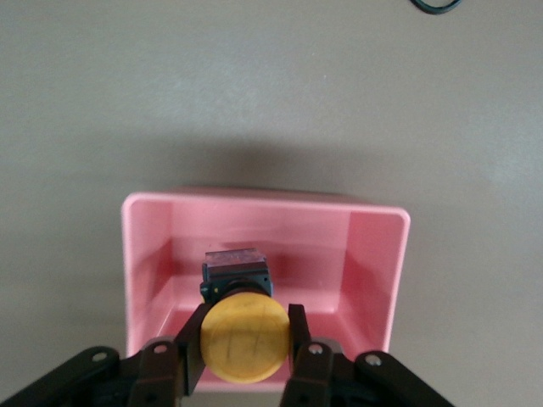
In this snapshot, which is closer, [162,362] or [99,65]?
[162,362]

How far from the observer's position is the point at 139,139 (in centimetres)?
21.6

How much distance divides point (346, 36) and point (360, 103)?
0.043 m

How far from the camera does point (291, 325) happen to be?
5.37 inches

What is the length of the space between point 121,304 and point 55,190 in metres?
0.092

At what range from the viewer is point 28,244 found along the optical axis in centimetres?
22.3

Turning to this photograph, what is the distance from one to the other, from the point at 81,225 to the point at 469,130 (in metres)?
0.282

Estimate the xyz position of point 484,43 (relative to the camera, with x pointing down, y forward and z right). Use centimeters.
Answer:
(-11.1, 22.3, 14.5)

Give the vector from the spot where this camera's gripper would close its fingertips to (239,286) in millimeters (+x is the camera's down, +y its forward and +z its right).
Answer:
(-18, 5, -7)

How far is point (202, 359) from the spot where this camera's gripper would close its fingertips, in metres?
0.032

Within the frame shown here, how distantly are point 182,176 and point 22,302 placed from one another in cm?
14.7

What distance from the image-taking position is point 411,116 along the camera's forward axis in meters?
0.229

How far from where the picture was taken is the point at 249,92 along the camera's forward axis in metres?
0.216

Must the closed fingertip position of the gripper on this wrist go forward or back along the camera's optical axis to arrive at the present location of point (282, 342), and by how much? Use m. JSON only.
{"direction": "back", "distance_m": 0.028}

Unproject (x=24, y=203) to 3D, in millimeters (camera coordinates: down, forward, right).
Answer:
(-1, 217, -167)

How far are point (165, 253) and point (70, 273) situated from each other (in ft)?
0.245

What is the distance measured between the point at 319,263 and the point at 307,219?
36mm

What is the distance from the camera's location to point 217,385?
0.183 metres

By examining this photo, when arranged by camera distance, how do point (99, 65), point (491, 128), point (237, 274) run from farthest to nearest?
point (491, 128) > point (99, 65) > point (237, 274)

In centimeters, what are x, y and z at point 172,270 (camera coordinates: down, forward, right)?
(4.7, 23.5, -7.2)

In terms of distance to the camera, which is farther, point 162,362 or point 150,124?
point 150,124

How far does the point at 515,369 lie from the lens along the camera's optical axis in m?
0.284

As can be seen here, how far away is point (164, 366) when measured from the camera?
4.23 inches

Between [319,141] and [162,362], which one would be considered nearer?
[162,362]

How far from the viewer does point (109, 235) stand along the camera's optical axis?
0.227m

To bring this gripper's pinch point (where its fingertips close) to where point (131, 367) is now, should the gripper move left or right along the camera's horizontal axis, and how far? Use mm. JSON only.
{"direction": "left", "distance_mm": 39}

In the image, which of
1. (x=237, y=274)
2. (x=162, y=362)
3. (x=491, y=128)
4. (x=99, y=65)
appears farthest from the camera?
(x=491, y=128)
